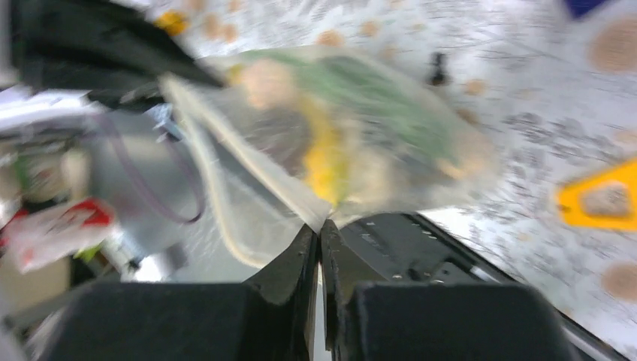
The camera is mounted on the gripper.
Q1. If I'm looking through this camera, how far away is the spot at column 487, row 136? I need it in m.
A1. about 0.345 m

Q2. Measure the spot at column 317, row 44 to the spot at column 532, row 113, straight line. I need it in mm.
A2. about 263 mm

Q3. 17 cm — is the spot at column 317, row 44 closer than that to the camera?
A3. no

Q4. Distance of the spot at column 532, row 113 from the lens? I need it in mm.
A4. about 321 mm

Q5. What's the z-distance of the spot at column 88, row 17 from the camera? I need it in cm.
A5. about 20.8 cm

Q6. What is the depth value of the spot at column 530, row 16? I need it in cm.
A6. about 30.5 cm

